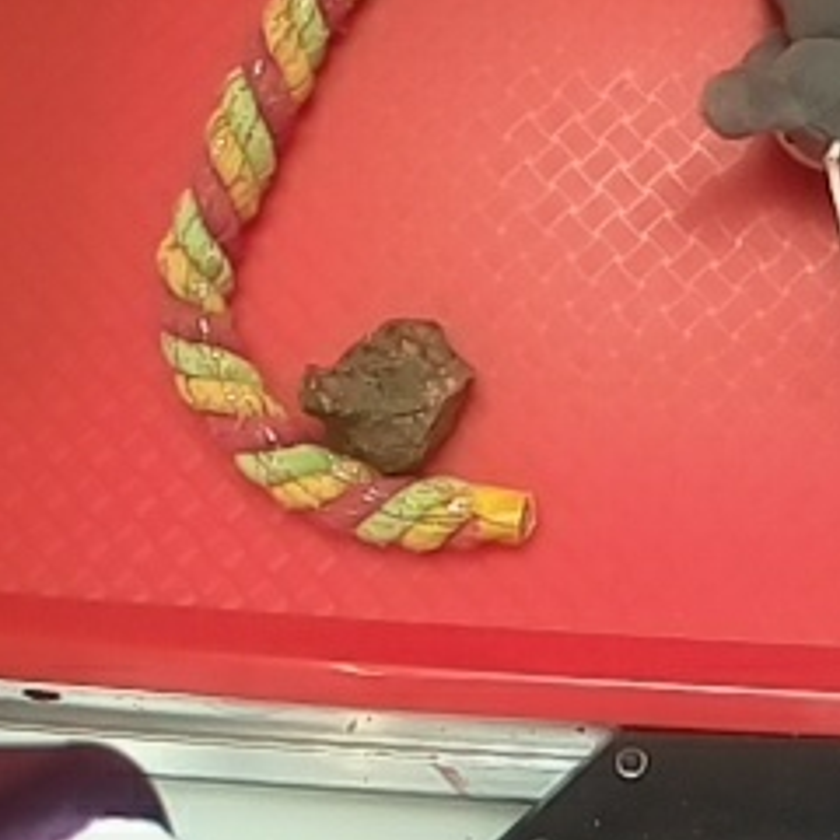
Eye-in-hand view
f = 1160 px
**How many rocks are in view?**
Just one

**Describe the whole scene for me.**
A red tray-like surface with a woven texture holds a twisted rope in green, orange and dark pink, with a rough brown rock resting in its curve. A dark grey object pokes in at the upper right. Below the red edge there's a silvery metal strip, a black part at the right and a dark purple shape in the left corner.

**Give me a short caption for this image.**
A brown rock sits beside a curved, multicoloured twisted rope on a red surface.

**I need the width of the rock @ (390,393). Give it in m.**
Approx. 0.036m

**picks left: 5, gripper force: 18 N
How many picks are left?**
There are 5 picks left.

